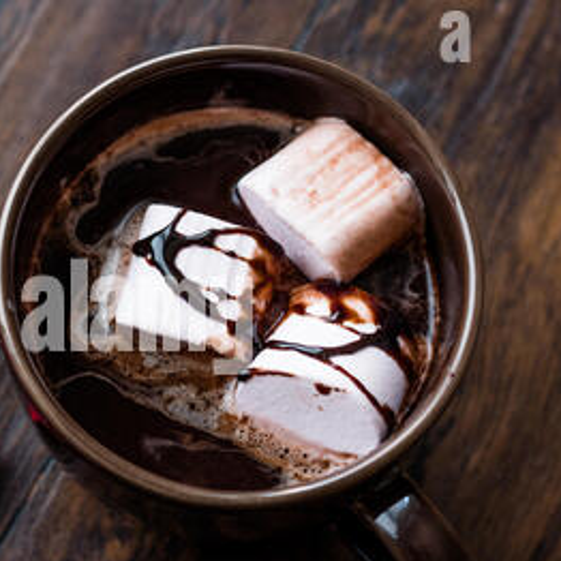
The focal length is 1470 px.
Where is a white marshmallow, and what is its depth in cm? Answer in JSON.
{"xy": [332, 200], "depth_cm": 28.2}
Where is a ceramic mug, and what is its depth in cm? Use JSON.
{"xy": [337, 495], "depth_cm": 25.8}
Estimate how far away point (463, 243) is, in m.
0.269
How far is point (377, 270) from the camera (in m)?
0.291
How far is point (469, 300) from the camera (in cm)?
26.6
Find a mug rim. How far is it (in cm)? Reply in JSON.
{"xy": [127, 465], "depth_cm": 26.0}
